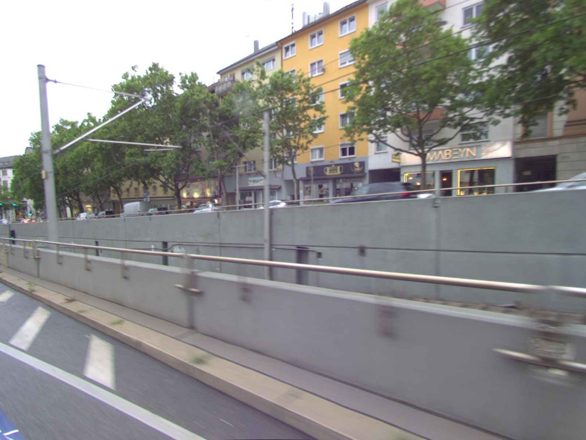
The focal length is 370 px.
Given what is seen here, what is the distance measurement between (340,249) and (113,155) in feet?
131

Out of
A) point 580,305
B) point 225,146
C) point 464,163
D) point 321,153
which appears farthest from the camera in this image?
point 225,146

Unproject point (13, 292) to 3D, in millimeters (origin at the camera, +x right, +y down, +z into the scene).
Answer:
(-6148, 1546, 7671)

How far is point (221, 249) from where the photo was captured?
17.1 meters

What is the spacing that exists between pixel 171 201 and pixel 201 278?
42.7 metres

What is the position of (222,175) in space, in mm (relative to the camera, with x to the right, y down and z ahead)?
(-7708, -4744, 39465)

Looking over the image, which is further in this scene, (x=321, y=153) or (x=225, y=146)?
(x=225, y=146)

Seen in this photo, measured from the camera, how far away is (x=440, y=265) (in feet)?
35.0

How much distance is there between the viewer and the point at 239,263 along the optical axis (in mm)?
16235

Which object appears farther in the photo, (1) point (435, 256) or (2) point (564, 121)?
(2) point (564, 121)

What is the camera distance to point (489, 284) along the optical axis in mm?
9895

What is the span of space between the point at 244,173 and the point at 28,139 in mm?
51868

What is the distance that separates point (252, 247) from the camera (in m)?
15.5

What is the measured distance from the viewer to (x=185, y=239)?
18.9 metres

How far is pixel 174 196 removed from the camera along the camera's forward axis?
4730 cm

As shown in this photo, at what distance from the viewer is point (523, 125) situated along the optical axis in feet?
70.3

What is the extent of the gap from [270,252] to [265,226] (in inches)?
41.2

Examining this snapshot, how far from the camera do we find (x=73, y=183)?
197 ft

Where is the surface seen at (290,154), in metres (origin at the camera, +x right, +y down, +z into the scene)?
(-0.30, -5.79, 33.41)

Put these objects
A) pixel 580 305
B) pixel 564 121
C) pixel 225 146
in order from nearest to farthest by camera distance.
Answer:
pixel 580 305 < pixel 564 121 < pixel 225 146

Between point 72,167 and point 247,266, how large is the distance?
179 feet

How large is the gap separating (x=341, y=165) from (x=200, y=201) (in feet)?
79.3

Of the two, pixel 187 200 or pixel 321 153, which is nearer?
pixel 321 153
